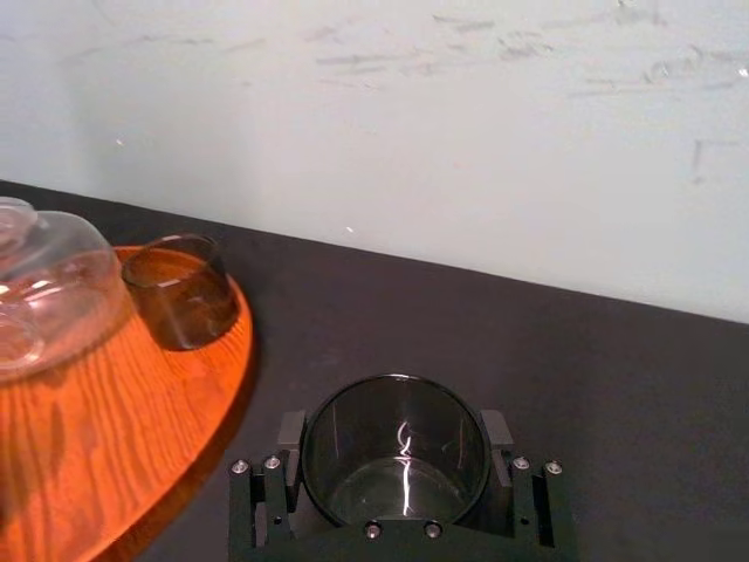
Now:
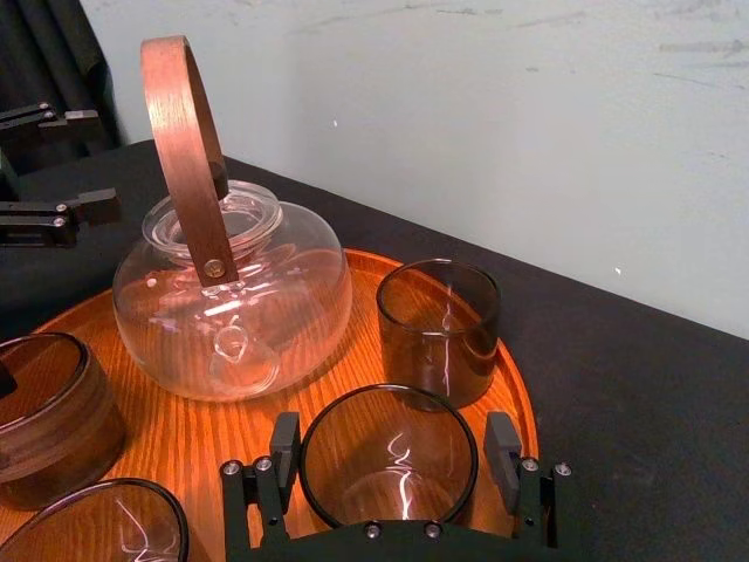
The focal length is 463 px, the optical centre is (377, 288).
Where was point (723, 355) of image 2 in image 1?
[409, 274]
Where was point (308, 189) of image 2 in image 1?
[109, 204]
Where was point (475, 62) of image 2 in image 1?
[207, 80]
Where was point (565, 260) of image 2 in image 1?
[315, 228]
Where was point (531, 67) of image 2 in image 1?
[245, 81]
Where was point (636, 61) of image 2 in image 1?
[306, 72]
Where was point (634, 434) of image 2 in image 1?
[334, 336]
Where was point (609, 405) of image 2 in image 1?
[321, 322]
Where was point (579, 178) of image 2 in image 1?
[302, 162]
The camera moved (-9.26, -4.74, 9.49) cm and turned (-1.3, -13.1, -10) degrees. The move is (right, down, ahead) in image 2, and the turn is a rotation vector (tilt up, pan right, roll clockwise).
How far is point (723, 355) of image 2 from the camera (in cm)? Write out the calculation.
In image 1: (409, 274)
Lens distortion: small
With the camera's turn undone = (409, 274) rotated by (1.3, 13.1, 10) degrees = (522, 278)
Shift in x = 522 - 723 = -201 px
Pixels from centre = 522 - 377 = 145 px
Depth = (focal length · move right - pixels from centre · move ahead) / shift = (463 · (-9.26) - 145 · 9.49) / (-201) = (-4287.38 - 1376.05) / (-201) = -5663.43 / (-201) = 28.2 cm
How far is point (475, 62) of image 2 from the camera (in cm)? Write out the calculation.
In image 1: (207, 80)
Lens distortion: small
With the camera's turn undone = (207, 80) rotated by (1.3, 13.1, 10) degrees = (355, 61)
Shift in x = 355 - 475 = -120 px
Pixels from centre = 355 - 377 = -22 px
Depth = (focal length · move right - pixels from centre · move ahead) / shift = (463 · (-9.26) - (-22) · 9.49) / (-120) = (-4287.38 - (-208.78)) / (-120) = -4078.6 / (-120) = 34.0 cm
